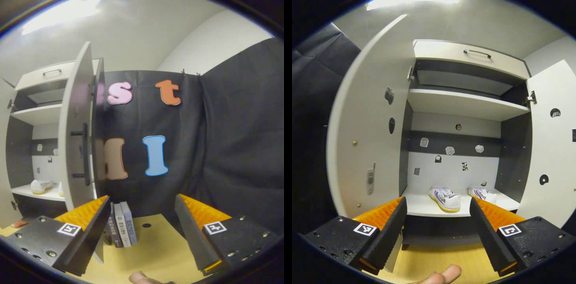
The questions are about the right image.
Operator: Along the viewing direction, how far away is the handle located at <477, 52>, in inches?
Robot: 15
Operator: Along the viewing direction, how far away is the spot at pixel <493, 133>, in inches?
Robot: 25
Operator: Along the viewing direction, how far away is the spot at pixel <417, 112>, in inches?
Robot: 25
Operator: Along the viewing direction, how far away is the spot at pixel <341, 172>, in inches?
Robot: 4
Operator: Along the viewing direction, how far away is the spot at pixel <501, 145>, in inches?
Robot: 25
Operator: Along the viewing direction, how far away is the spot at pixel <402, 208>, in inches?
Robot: 5
